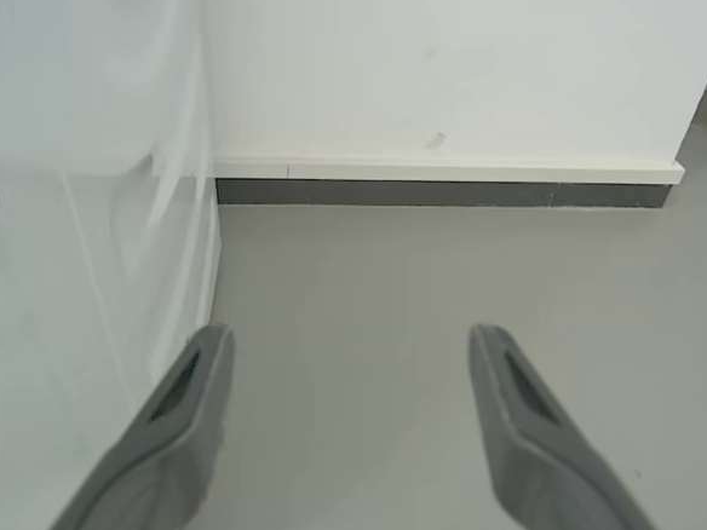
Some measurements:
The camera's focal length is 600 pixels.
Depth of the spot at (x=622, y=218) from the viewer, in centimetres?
92.0 cm

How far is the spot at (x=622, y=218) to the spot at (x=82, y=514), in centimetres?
96.5 cm

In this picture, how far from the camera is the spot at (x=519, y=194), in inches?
35.7 in

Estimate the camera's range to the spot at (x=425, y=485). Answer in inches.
21.4 in

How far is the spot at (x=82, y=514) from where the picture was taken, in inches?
2.7 in

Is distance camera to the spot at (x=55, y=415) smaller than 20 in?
yes

